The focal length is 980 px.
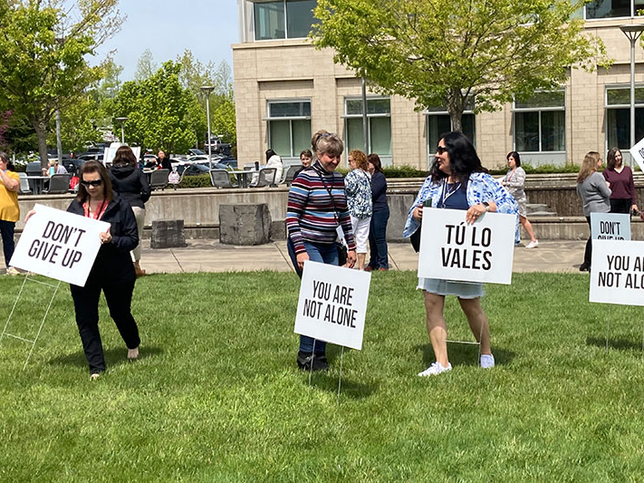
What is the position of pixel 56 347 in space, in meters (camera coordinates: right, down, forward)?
(-2.51, 1.00, 9.31)

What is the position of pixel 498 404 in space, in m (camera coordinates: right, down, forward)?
(1.24, 1.14, 6.87)

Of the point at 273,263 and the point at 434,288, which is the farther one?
the point at 273,263

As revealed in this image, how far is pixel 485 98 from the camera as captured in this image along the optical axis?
3296cm

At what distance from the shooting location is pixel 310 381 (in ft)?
24.9

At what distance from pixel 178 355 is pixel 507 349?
117 inches

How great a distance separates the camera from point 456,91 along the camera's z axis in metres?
30.7

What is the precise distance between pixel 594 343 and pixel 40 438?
5107 millimetres

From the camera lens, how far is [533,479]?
5.36 meters

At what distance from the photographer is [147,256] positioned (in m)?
18.3

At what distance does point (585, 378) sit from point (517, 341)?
1.59 meters

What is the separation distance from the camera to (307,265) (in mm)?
7108

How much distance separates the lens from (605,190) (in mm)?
14294

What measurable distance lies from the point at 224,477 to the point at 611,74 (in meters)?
34.6

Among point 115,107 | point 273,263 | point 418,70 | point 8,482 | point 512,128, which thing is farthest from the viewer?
point 115,107

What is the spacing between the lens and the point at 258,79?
41.7 meters

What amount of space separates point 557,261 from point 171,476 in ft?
38.8

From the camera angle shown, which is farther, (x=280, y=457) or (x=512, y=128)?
(x=512, y=128)

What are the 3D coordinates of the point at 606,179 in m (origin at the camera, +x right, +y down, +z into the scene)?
(4.39, -0.95, 15.08)

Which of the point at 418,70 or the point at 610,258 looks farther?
the point at 418,70

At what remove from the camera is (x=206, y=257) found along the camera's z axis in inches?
709

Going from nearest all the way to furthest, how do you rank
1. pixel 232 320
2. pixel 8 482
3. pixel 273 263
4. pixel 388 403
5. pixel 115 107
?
pixel 8 482
pixel 388 403
pixel 232 320
pixel 273 263
pixel 115 107

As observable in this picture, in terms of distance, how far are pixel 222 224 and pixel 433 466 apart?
1478 centimetres
